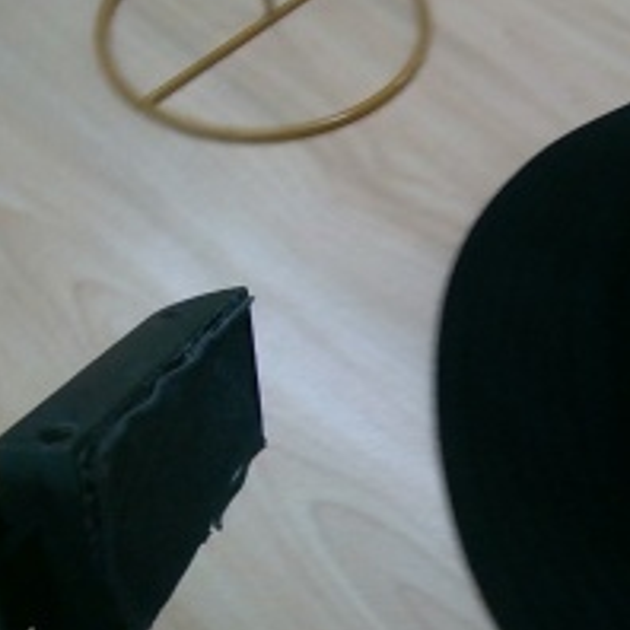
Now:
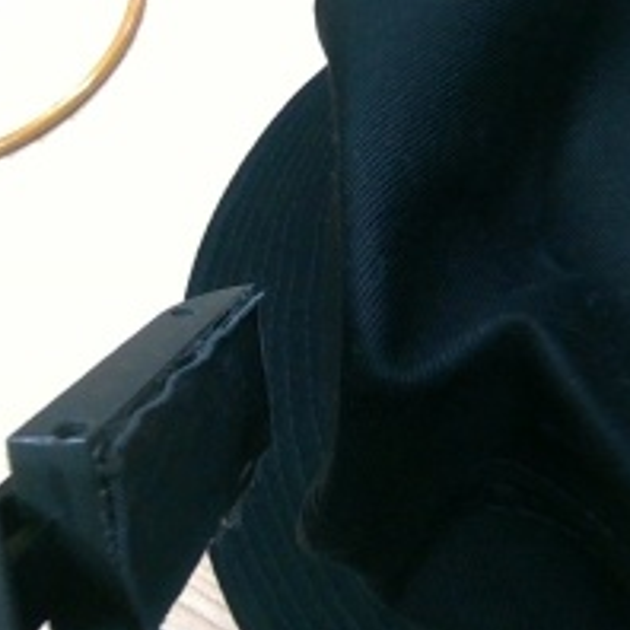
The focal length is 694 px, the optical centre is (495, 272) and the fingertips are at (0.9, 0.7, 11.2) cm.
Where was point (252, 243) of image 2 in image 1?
[523, 240]
